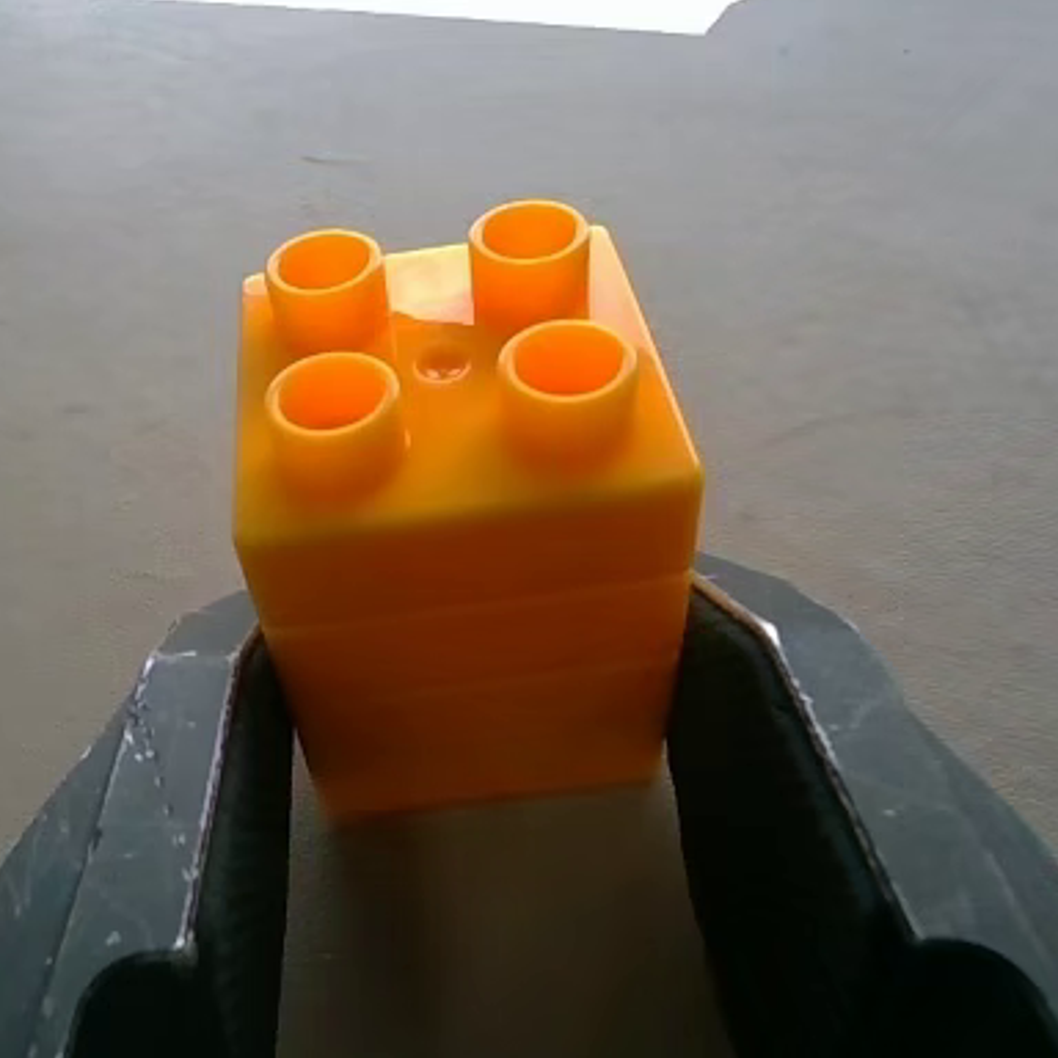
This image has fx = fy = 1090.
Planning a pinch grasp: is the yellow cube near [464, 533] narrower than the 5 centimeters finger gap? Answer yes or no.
Yes
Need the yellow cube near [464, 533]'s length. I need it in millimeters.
50 millimeters
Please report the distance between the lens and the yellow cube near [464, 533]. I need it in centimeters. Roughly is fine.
8 centimeters
